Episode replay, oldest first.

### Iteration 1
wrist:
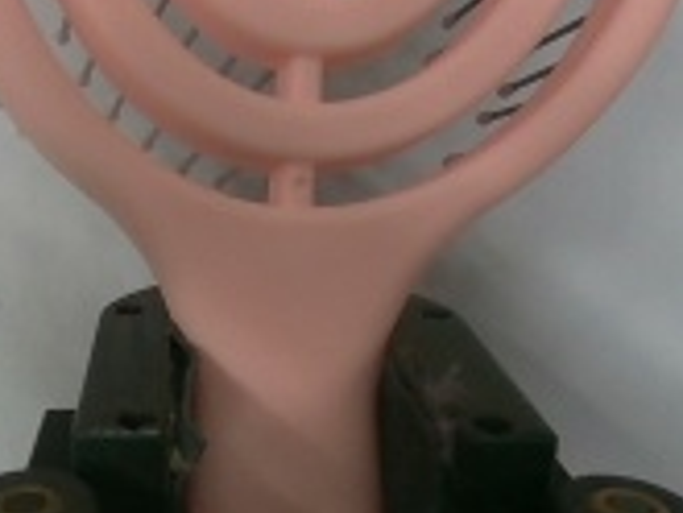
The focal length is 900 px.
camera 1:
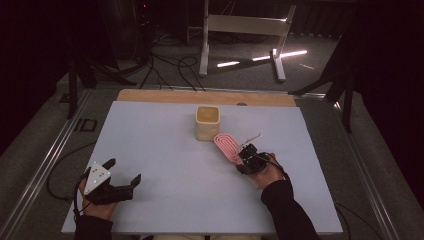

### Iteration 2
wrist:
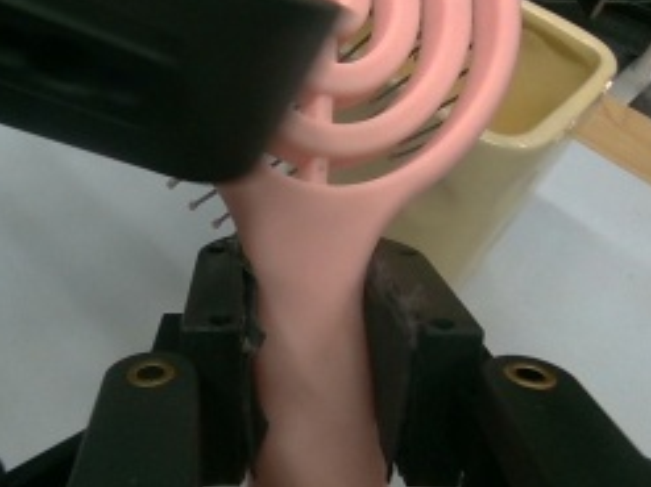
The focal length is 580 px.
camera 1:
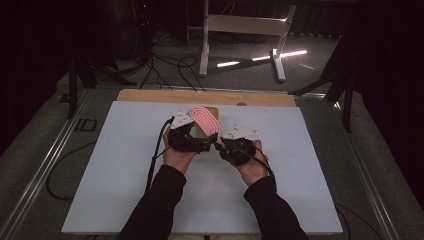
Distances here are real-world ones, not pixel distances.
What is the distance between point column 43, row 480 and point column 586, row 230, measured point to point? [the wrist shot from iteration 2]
30.6 cm
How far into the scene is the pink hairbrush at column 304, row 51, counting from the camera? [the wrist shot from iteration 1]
7.4 cm
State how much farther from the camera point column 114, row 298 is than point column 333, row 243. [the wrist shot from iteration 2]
15.6 cm
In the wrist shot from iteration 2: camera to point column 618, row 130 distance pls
40.9 cm
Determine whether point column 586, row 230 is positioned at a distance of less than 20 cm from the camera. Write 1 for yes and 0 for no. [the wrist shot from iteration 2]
0
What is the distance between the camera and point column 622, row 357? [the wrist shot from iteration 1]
13.2 cm
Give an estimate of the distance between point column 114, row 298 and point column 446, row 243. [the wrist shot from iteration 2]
13.5 cm
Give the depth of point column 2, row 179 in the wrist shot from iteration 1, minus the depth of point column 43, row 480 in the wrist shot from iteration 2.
6.3 cm
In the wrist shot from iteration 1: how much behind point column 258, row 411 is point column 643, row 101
6.8 cm
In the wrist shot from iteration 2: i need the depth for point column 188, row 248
25.6 cm
